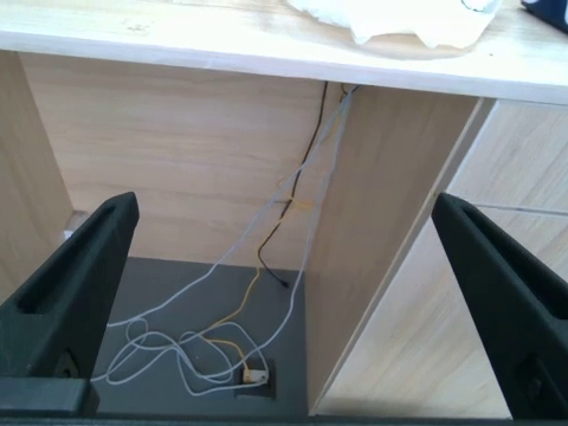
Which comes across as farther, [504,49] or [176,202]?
[176,202]

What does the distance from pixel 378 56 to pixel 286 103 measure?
0.566 metres

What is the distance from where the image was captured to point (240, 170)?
3.402 ft

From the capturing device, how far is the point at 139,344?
1.097 meters

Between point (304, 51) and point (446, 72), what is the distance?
124 mm

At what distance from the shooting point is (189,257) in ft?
4.217

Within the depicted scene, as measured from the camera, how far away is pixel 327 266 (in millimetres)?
964

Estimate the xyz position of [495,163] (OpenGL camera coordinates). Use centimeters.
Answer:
(21.4, 5.0, -41.2)

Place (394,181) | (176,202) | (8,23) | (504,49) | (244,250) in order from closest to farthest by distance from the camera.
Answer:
1. (8,23)
2. (504,49)
3. (394,181)
4. (176,202)
5. (244,250)

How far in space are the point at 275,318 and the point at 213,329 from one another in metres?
0.189

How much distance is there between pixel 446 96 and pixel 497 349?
0.404 meters

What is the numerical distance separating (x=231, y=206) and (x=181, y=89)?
36.6cm

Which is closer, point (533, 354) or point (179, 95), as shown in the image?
point (533, 354)

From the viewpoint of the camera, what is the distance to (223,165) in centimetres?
102.6

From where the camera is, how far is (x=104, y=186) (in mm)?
1082

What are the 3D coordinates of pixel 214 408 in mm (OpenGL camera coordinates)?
(-185, -523, -1025)

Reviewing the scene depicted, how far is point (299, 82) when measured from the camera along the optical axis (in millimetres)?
870

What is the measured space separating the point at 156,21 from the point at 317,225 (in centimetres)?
82.7

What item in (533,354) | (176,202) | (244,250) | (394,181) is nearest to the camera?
(533,354)

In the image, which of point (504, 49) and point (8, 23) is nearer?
point (8, 23)

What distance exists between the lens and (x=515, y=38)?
43.3 cm

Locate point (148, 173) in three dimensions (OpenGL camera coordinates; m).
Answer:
(-0.368, 0.107, -1.045)

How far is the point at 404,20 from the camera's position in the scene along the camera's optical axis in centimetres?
34.8
